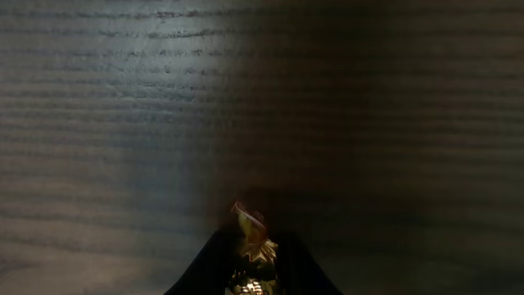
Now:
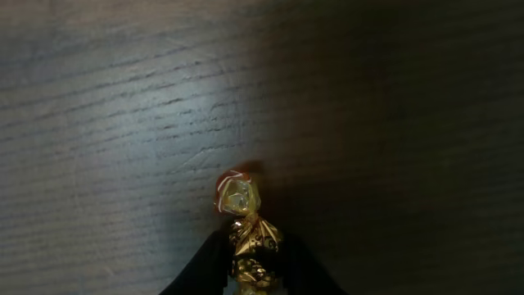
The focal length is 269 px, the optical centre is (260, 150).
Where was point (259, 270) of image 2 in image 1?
moved
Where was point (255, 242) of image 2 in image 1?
moved
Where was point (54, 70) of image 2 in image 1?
out of view
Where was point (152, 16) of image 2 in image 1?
out of view
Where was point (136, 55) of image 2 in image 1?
out of view
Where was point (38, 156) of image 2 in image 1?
out of view
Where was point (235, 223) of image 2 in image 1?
on the gripper
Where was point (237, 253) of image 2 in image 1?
on the gripper
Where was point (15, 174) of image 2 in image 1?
out of view
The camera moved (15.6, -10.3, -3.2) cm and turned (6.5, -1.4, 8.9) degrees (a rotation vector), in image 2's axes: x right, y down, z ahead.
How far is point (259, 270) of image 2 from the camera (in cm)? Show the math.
Same point in image 1: it moved, so can't triangulate
Estimated depth ≈ 8.6 cm
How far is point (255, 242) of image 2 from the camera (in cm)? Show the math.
Same point in image 1: it moved, so can't triangulate
Estimated depth ≈ 8.7 cm
